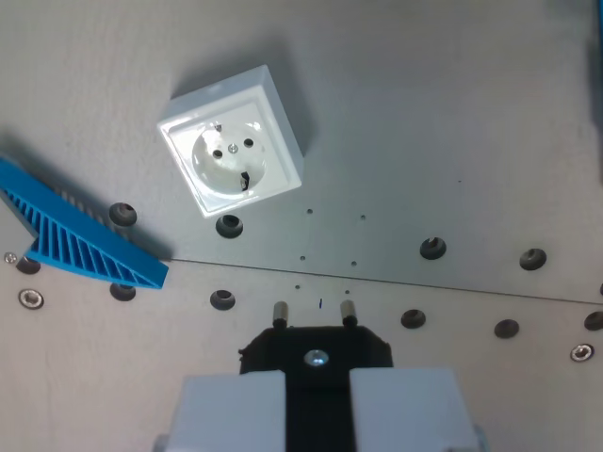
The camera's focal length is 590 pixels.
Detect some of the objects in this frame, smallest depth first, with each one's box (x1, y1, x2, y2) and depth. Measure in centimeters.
white power socket: [158, 66, 303, 218]; 31.9 cm
blue plastic part: [0, 159, 168, 289]; 35.7 cm

